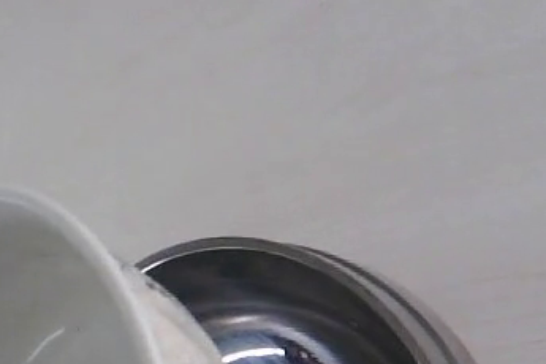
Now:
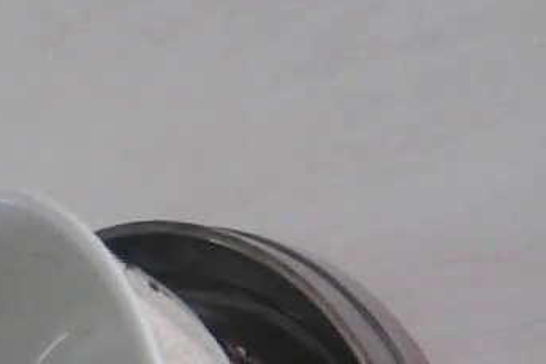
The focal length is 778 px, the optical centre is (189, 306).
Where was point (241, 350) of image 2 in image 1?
[303, 354]
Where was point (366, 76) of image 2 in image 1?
[418, 100]
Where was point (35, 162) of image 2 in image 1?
[99, 178]
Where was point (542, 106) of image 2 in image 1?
out of view
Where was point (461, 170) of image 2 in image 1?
[509, 188]
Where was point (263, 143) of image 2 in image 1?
[318, 161]
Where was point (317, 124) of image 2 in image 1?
[370, 144]
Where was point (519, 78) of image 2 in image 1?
out of view
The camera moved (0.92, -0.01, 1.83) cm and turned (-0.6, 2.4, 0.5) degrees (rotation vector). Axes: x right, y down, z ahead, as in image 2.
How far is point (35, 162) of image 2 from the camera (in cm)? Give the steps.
Same point in image 1: (99, 178)
Lens distortion: small
With the camera's turn undone = (99, 178) rotated by (0.6, -2.4, -0.5) degrees = (64, 170)
Disparity in x = 64 - 35 = 29 px
Pixels from centre = 64 - 189 = -125 px
Depth = (focal length * move right - pixels from centre * move ahead) / disparity = (778 * 0.92 - (-125) * 1.83) / 29 = (715.76 - (-228.75)) / 29 = 944.51 / 29 = 32.6 cm
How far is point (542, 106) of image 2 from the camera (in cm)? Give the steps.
Same point in image 1: out of view, so can't triangulate
Depth by eye ~ 21.8 cm
